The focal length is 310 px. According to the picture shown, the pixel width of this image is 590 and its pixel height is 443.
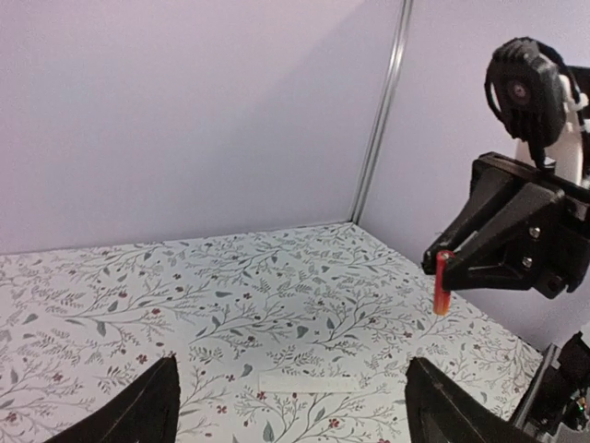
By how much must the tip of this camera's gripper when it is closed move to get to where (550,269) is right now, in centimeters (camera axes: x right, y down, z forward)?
(15.6, -2.0, 5.1)

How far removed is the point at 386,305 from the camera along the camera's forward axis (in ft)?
2.050

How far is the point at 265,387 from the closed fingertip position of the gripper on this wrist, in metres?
0.349

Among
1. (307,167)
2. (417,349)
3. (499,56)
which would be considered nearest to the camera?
(499,56)

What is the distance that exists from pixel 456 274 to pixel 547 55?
12.2 centimetres

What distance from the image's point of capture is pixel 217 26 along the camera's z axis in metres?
0.553

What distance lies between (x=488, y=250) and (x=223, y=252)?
614mm

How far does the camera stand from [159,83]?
54.3 cm

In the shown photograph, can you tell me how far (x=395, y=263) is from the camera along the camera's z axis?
2.642ft

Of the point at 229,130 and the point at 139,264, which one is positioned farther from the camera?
the point at 229,130

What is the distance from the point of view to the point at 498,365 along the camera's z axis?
18.92 inches

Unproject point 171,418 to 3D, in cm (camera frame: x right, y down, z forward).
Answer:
(-3.9, 6.5, 8.2)

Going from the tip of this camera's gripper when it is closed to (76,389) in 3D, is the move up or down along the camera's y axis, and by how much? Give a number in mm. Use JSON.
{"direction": "down", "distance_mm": 169}

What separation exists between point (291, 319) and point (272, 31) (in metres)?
0.606

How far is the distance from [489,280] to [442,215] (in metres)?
0.727

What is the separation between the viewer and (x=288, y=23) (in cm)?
63.6

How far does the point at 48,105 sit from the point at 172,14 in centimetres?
29.2

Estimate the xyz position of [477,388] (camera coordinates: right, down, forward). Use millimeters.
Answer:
(323, 297, 426)

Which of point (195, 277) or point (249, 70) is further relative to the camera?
point (249, 70)

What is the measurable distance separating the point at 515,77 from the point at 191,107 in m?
0.601

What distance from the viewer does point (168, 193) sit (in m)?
0.657

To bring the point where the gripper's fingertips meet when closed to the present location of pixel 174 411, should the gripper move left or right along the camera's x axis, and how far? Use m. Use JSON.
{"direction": "left", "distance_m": 0.039}

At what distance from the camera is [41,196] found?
48.6cm

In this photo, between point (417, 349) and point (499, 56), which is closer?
point (499, 56)

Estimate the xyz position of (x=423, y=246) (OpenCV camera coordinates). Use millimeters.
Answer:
(382, 87, 861)

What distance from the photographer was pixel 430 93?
0.795 meters

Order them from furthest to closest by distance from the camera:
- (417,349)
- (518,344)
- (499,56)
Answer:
(518,344)
(417,349)
(499,56)
